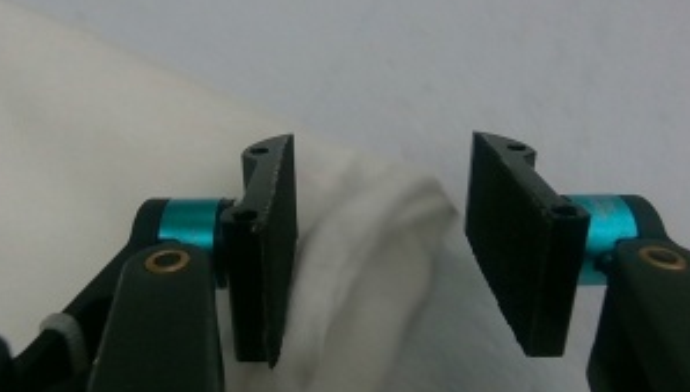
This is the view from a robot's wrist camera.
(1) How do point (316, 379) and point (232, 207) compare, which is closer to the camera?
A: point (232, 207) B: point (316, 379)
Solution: A
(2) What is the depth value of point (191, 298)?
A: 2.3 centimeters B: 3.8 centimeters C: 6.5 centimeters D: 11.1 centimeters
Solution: C
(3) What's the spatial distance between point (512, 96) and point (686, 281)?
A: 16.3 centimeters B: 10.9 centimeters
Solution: B
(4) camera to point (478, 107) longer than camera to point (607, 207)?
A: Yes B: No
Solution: A
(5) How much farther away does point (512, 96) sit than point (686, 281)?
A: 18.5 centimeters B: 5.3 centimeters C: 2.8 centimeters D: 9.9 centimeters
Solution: D
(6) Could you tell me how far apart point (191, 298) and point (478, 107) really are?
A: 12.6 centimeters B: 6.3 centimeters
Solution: A
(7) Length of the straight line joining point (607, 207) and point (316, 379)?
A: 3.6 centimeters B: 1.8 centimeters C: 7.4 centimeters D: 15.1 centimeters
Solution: C
